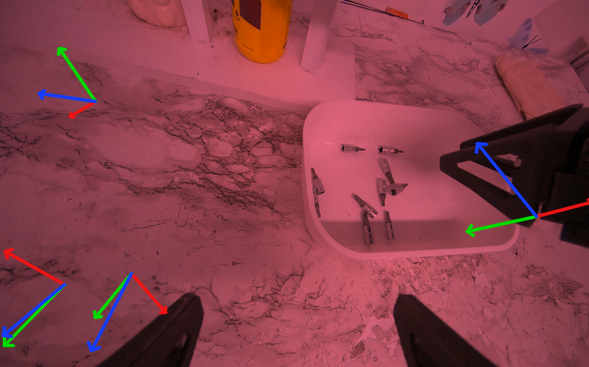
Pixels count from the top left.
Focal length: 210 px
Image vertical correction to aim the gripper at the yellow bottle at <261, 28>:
up
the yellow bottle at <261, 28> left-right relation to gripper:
left
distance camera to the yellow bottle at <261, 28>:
9.6 in
